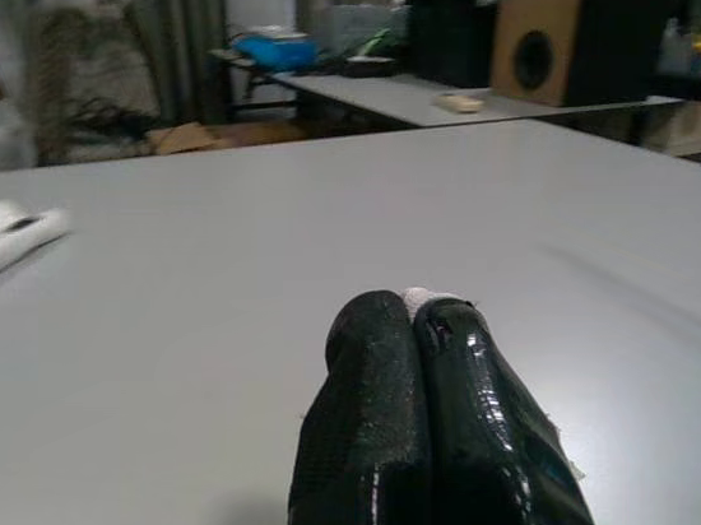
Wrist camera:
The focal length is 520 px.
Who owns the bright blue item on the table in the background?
Can't tell from the photo
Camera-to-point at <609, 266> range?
38.8 centimetres
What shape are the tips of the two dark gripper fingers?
The tips of the gripper fingers are rounded.
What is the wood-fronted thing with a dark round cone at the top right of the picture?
A speaker
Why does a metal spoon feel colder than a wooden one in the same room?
Metal conducts heat away from your hand faster than wood does.
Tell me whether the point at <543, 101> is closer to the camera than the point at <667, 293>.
Nope
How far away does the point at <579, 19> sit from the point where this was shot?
93.6 centimetres
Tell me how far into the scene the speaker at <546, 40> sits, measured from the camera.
101.7 centimetres
